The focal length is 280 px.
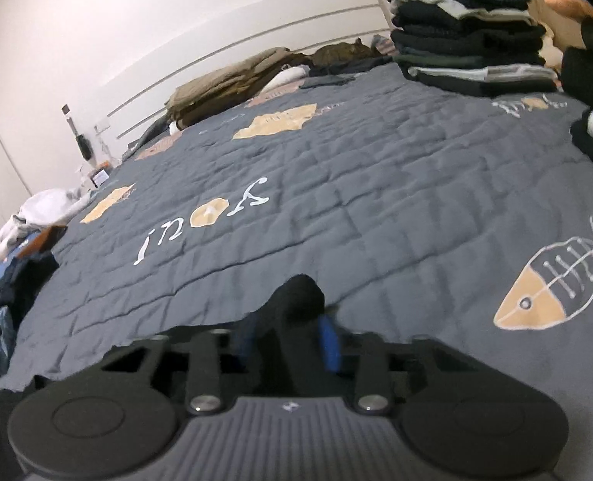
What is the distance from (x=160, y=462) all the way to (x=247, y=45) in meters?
1.668

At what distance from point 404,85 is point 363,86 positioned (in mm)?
142

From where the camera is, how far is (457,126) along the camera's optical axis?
1.052ft

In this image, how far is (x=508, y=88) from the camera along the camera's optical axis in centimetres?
37.0

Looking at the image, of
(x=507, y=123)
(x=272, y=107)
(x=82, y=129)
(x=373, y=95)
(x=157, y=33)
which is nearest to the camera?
(x=507, y=123)

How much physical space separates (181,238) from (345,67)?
0.957 m

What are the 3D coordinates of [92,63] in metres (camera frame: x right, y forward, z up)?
(-1.287, 1.206, 1.156)

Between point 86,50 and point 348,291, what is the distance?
6.896ft

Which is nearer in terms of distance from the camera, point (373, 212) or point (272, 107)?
point (373, 212)

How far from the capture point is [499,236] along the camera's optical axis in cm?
17.3

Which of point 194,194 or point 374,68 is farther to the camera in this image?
point 374,68

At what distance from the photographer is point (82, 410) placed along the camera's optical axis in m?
0.040

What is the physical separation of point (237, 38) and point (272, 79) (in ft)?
1.388

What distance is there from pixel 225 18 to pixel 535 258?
1.695m

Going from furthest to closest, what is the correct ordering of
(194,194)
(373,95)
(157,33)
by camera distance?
(157,33) > (373,95) > (194,194)

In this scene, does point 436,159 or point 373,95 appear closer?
point 436,159

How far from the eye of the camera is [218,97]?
113.5 cm

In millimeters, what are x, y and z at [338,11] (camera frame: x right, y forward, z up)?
(241, 1191, 1270)

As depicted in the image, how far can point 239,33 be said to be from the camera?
1.230 m

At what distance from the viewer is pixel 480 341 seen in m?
0.128

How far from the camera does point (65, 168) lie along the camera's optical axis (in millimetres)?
1583

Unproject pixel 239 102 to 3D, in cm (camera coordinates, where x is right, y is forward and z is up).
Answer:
(-24.7, 114.7, 61.6)

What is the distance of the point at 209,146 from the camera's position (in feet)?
2.270
